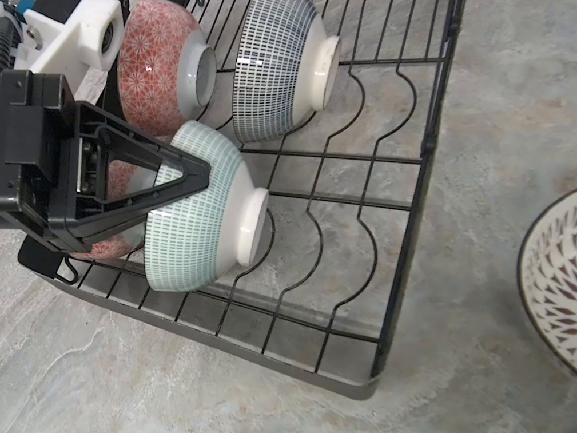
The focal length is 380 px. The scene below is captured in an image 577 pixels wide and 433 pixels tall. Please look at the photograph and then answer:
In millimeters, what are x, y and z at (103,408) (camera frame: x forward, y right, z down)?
(285, -153, 152)

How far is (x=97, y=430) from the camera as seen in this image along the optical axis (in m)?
0.277

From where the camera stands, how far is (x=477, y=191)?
334 mm

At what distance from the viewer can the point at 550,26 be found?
396 millimetres

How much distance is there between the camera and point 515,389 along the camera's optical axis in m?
0.269

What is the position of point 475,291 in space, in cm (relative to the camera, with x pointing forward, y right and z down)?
(29.9, 11.6, 4.8)

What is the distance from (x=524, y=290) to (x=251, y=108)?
0.193 meters

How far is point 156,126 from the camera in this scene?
1.126 feet

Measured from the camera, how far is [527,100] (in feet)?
1.198

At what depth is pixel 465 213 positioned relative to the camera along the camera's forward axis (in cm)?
32.6

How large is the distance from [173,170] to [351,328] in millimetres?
166

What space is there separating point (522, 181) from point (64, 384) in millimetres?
391

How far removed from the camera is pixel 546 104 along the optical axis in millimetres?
362

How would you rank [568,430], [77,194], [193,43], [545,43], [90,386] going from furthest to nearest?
1. [545,43]
2. [193,43]
3. [90,386]
4. [568,430]
5. [77,194]

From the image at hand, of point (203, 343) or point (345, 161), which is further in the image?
point (345, 161)

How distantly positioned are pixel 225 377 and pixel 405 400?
0.120 meters

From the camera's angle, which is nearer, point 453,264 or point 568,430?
point 568,430

